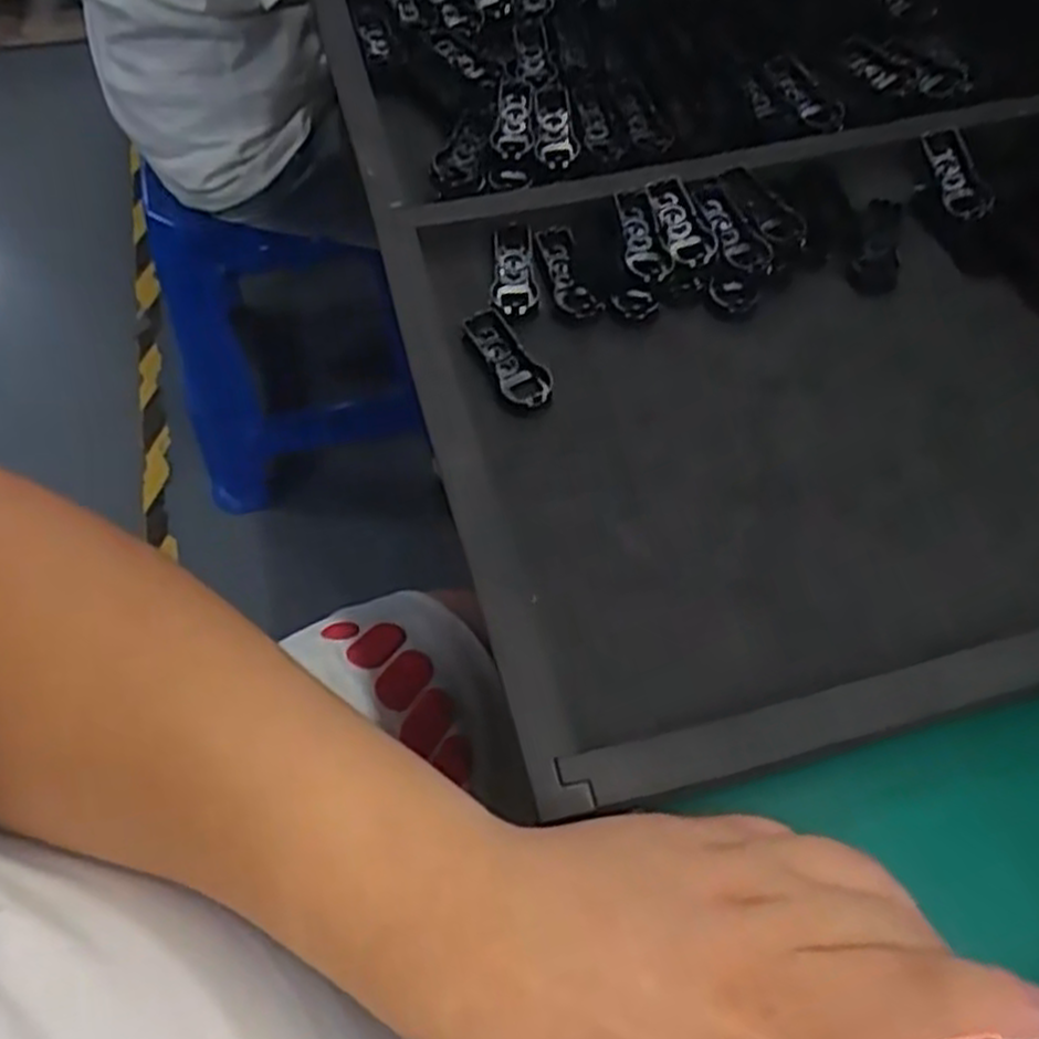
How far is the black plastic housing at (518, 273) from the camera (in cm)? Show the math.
Edge pixels: (505, 226), (517, 322)
True size ≈ 4.5 cm
Size in the image = √((517 − 505)² + (322 − 226)²) = 97 px
Focal length ≈ 880 px
Depth = focal length × true size / size in the image = 880 × 4.5 / 97 = 40.8 cm
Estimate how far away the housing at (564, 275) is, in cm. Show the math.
Edge pixels: (544, 229), (585, 320)
True size ≈ 4.6 cm
Size in the image = √((585 − 544)² + (320 − 229)²) = 100 px
Depth = focal length × true size / size in the image = 880 × 4.6 / 100 = 40.5 cm
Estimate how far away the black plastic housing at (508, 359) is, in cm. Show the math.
Edge pixels: (469, 318), (543, 407)
True size ≈ 4.9 cm
Size in the image = √((543 − 469)² + (407 − 318)²) = 116 px
Depth = focal length × true size / size in the image = 880 × 4.9 / 116 = 37.2 cm
